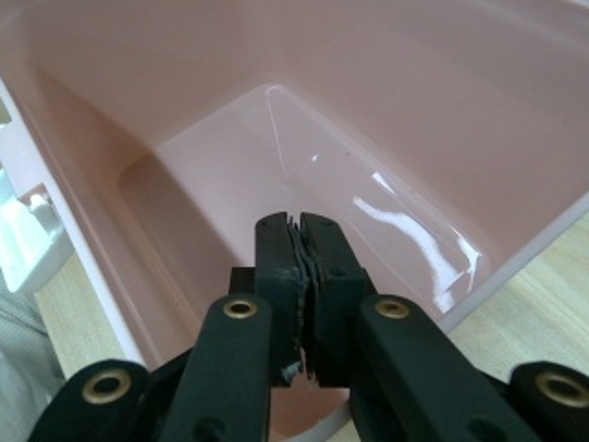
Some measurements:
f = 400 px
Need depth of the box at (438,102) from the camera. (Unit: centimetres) 20.0 centimetres.
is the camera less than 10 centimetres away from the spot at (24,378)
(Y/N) N.
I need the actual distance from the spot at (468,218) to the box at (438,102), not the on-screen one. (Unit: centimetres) 6.7 centimetres.
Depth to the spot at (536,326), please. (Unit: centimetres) 20.3 centimetres.
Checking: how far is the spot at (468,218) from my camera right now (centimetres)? 22.7 centimetres.
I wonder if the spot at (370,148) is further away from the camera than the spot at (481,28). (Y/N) Y.
